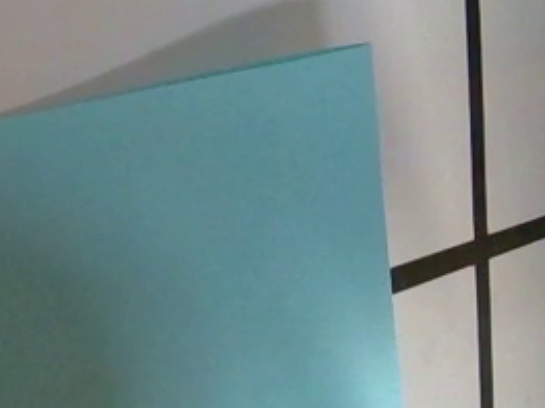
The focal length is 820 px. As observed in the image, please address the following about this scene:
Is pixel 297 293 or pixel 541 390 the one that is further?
pixel 541 390

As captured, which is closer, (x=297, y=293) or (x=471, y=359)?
(x=297, y=293)

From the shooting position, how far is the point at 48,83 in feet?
0.27

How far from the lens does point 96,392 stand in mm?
82

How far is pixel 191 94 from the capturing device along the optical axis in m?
0.09

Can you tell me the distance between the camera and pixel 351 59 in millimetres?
106

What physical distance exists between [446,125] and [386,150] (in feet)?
0.05

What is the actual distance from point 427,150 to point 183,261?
5.2 centimetres

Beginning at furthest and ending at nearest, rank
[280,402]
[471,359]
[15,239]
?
1. [471,359]
2. [280,402]
3. [15,239]

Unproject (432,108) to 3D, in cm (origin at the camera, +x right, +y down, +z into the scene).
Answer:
(2.3, -1.4, 12.7)

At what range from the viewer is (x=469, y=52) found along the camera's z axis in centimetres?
13.4

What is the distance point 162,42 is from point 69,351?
0.116ft

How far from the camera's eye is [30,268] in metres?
0.08

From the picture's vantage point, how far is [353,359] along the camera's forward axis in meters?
0.11

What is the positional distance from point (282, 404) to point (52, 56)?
50 millimetres

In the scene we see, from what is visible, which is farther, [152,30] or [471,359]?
[471,359]

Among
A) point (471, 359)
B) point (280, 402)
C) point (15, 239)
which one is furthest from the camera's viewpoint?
point (471, 359)

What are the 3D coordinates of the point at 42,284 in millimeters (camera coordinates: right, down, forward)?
(-22, 8, 77)

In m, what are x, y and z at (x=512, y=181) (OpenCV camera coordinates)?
(0.039, -0.004, 0.145)

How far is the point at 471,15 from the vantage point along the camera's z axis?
0.13 m

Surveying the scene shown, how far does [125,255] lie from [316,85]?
34mm

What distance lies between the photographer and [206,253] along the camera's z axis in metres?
0.09
